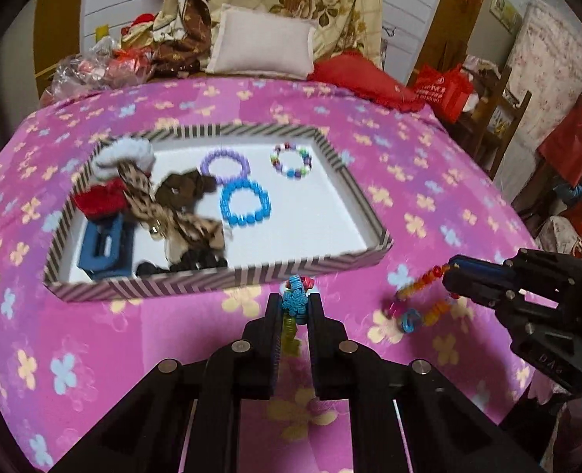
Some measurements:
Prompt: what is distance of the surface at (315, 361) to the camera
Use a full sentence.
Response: The z-distance from the camera to the surface at (315, 361) is 7.6 cm.

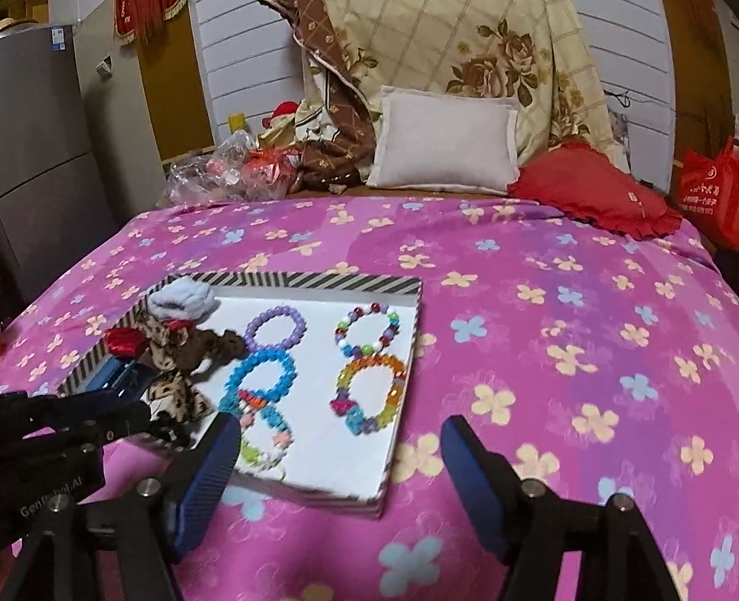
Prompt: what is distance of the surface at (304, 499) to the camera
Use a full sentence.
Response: The z-distance from the camera to the surface at (304, 499) is 17.0 cm.

